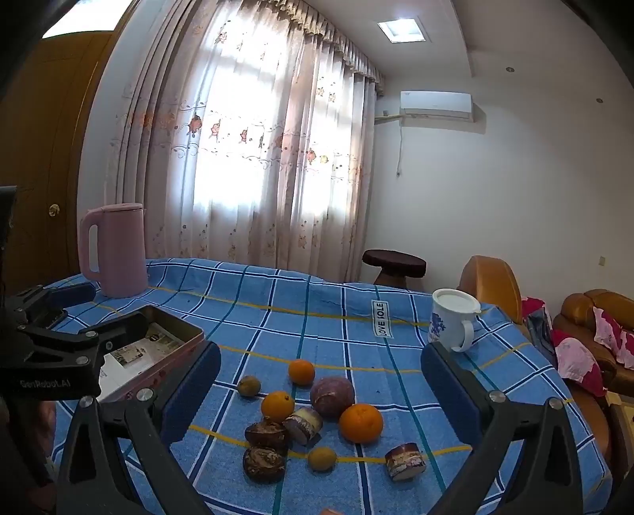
Q1. What's the distance between the spot at pixel x=371, y=430 and the spot at pixel x=274, y=110, in meters? A rough figure will do.
A1. around 1.7 meters

Q2. From this vantage point, how far off is the spot at pixel x=454, y=231, in meters? A rough figure will do.
A2. around 2.2 meters

Q3. In this picture, how far from the camera is the spot at pixel x=320, y=83, in meters? A rough figure will do.
A3. around 1.6 meters

Q4. Can you estimate how far the spot at pixel x=266, y=386 is from the spot at pixel x=387, y=148, in meters? A rough figure will do.
A4. around 2.8 meters

